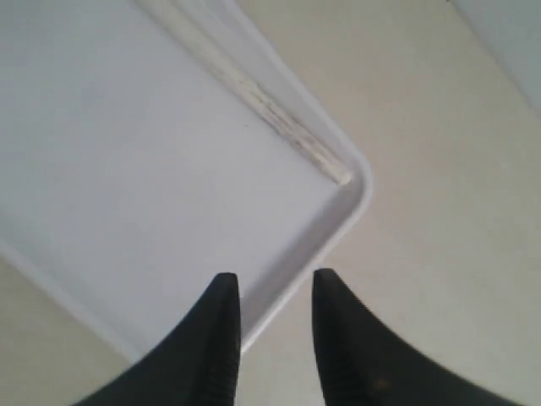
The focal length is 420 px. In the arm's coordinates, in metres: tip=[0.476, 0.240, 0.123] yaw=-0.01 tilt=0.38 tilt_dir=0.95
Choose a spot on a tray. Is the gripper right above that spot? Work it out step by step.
Tray: pixel (147, 185)
Spot straight below the gripper: (214, 226)
Gap right in the picture ≈ -0.042 m
Gap up in the picture ≈ 0.027 m
Picture right, in the arm's axes = (cos(yaw), sin(yaw)) = (cos(-0.01), sin(-0.01)) = (1.000, -0.010)
Picture up, in the arm's axes = (-sin(yaw), cos(yaw)) = (0.010, 1.000)
Move = gap right × picture right + gap up × picture up = -0.042 × (1.000, -0.010) + 0.027 × (0.010, 1.000) = (-0.042, 0.027) m
New position = tip + move = (0.476, 0.240) + (-0.042, 0.027) = (0.434, 0.267) m
Length of the move = √((-0.042)² + 0.027²) = 0.050 m
Lined up (within 0.02 m)? 0.050 ≥ 0.02, so no
